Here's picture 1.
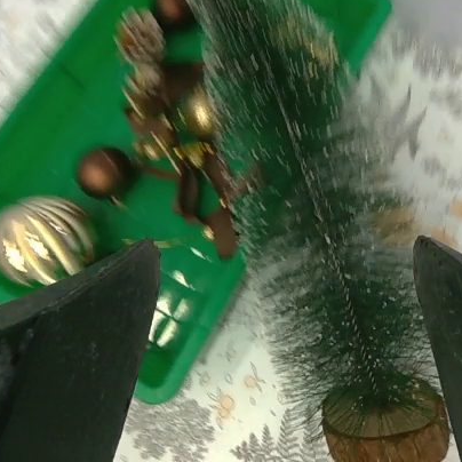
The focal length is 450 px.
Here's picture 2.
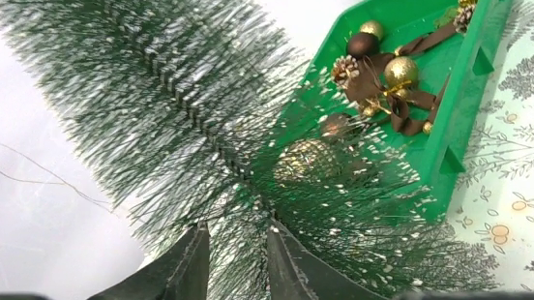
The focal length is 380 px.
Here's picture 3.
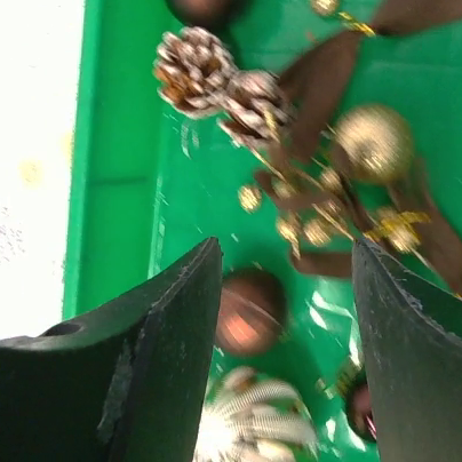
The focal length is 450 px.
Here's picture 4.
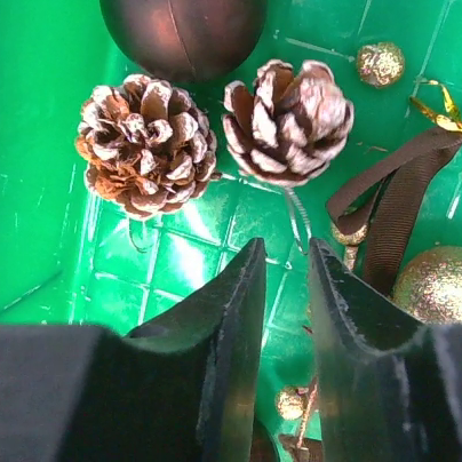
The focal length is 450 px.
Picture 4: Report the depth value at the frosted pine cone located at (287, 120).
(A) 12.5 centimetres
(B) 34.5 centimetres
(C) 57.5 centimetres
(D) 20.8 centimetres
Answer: A
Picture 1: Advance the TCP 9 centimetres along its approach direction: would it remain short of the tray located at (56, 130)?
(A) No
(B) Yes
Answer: B
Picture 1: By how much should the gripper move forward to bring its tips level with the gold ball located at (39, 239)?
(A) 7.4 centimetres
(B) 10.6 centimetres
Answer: B
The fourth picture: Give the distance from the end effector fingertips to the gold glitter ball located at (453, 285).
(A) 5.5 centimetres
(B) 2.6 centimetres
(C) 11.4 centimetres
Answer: A
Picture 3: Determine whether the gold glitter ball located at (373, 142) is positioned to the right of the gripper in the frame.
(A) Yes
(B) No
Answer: A
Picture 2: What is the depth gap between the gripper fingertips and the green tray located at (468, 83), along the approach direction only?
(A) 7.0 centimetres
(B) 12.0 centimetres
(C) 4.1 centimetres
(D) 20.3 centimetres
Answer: D
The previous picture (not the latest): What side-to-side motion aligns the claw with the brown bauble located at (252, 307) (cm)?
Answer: 1.7 centimetres to the left
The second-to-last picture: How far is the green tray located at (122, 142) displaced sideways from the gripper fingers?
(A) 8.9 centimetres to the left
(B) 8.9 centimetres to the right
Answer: A
